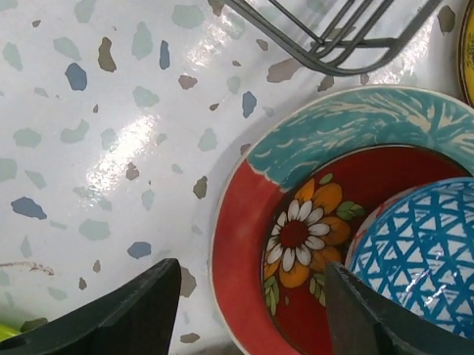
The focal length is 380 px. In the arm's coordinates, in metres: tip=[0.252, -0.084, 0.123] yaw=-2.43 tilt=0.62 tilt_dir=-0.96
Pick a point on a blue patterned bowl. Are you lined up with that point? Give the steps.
Blue patterned bowl: at (458, 252)
Going straight down, the gripper lands at: (247, 211)
Error right in the image ≈ 0.137 m
Error up in the image ≈ -0.027 m
Image right, in the arm's axes = (cos(yaw), sin(yaw)) = (cos(-2.43), sin(-2.43)) = (-0.757, -0.653)
Image up, in the arm's axes = (-sin(yaw), cos(yaw)) = (0.653, -0.757)
Move = error right * image right + error up * image up = 0.137 * (-0.757, -0.653) + (-0.027) * (0.653, -0.757) = (-0.121, -0.069) m
Goal = tip + move = (0.252, -0.084) + (-0.121, -0.069) = (0.131, -0.153) m
Distance to move = sqrt((-0.121)^2 + (-0.069)^2) = 0.139 m
Lined up (within 0.02 m)? 0.139 >= 0.02, so no
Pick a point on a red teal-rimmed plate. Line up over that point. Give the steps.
Red teal-rimmed plate: at (352, 120)
Going straight down, the gripper lands at: (247, 211)
Error right in the image ≈ 0.065 m
Error up in the image ≈ 0.055 m
Image right, in the arm's axes = (cos(yaw), sin(yaw)) = (cos(-2.43), sin(-2.43)) = (-0.757, -0.653)
Image up, in the arm's axes = (-sin(yaw), cos(yaw)) = (0.653, -0.757)
Move = error right * image right + error up * image up = 0.065 * (-0.757, -0.653) + 0.055 * (0.653, -0.757) = (-0.013, -0.084) m
Goal = tip + move = (0.252, -0.084) + (-0.013, -0.084) = (0.239, -0.168) m
Distance to move = sqrt((-0.013)^2 + (-0.084)^2) = 0.085 m
Already lined up (within 0.02 m)? 0.085 >= 0.02, so no
